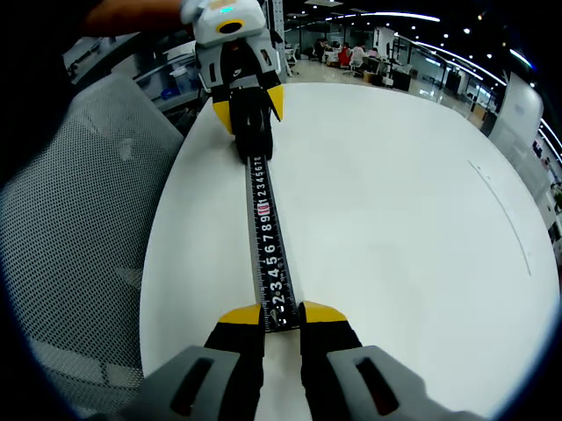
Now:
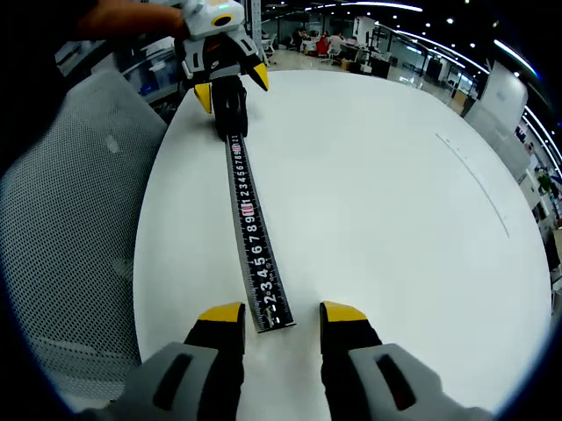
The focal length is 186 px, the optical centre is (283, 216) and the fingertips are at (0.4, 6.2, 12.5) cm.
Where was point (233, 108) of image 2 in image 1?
[255, 125]
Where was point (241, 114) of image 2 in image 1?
[264, 131]
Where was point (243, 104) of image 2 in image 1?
[267, 121]
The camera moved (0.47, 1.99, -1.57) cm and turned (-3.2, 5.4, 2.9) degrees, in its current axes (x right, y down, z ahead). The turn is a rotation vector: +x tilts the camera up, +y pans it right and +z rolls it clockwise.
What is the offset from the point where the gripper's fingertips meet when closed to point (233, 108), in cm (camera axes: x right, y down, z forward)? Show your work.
Same point in image 1: (255, 125)
Lens distortion: too large to triangulate
Estimated depth ≈ 20.7 cm
Right of the camera ≈ -6.6 cm
Down from the camera ≈ -14.2 cm
Offset = (right, down, depth) - fingertips = (-6.6, -14.2, 20.7) - (0.4, 6.2, 12.5) = (-7.0, -20.4, 8.2) cm
Between the fingers? no
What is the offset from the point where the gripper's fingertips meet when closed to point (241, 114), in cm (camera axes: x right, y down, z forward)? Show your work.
Same point in image 1: (264, 131)
Lens distortion: too large to triangulate
Estimated depth ≈ 21.6 cm
Right of the camera ≈ -5.7 cm
Down from the camera ≈ -13.6 cm
Offset = (right, down, depth) - fingertips = (-5.7, -13.6, 21.6) - (0.4, 6.2, 12.5) = (-6.1, -19.8, 9.1) cm
Between the fingers? no
